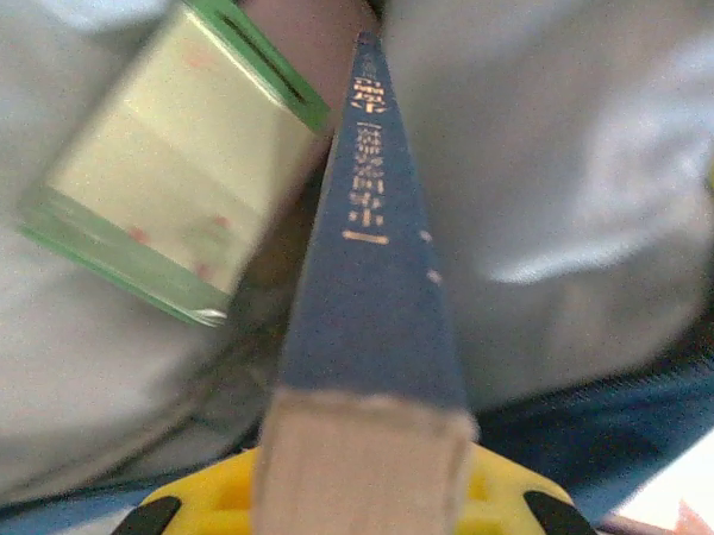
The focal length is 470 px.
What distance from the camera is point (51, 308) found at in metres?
0.237

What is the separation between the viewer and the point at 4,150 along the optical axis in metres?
0.203

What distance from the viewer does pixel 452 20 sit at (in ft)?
0.594

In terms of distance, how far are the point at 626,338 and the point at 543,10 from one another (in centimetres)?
14.1

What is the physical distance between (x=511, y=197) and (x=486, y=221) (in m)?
0.014

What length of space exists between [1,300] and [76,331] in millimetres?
41

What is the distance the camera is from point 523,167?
0.192 metres

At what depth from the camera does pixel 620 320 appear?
20.9 centimetres

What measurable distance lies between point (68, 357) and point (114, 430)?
56 mm

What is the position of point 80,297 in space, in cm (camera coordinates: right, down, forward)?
(-15.1, 1.7, 25.0)

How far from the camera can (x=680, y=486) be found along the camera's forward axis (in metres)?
0.484

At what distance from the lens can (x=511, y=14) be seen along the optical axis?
0.177m

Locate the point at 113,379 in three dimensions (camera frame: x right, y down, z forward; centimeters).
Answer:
(-14.3, 6.6, 27.0)

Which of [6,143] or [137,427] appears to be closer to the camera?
[6,143]

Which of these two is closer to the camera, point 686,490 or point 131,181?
point 131,181

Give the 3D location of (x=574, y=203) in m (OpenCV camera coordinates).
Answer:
(0.089, -0.026, 0.193)

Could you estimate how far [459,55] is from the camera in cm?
18.4

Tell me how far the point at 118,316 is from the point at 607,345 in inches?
10.21

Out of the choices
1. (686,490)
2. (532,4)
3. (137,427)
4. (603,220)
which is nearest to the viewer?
(532,4)

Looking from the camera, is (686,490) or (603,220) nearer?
(603,220)

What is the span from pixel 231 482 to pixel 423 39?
0.176 m

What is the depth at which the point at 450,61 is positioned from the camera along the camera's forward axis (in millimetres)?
185

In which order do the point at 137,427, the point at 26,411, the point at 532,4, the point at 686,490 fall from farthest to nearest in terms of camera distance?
1. the point at 686,490
2. the point at 137,427
3. the point at 26,411
4. the point at 532,4
